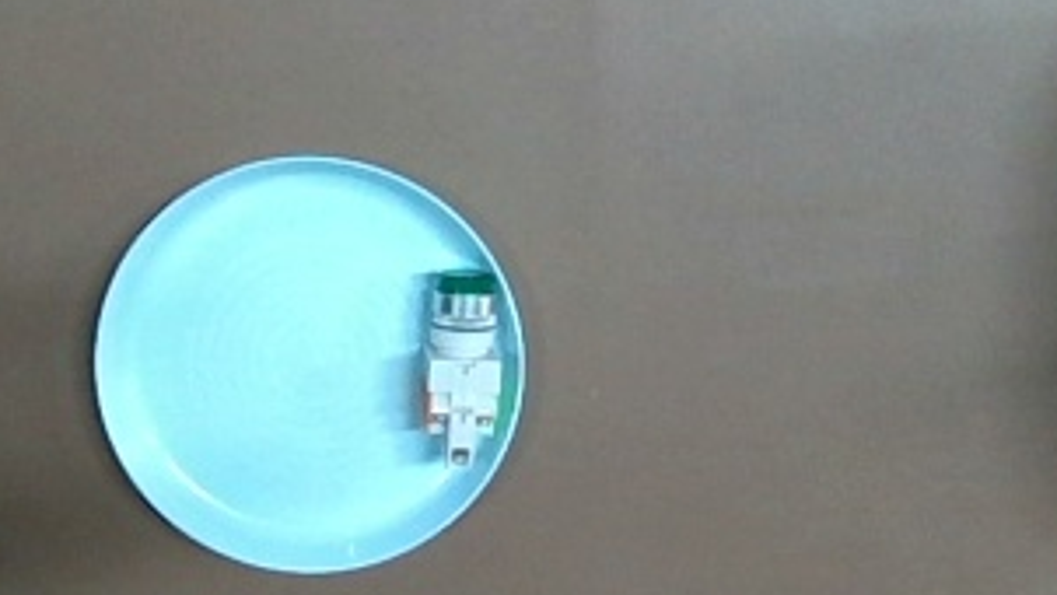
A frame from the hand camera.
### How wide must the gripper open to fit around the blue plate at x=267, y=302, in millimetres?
184 millimetres wide.

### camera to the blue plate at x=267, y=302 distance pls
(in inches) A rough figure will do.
About 23 inches from the camera.

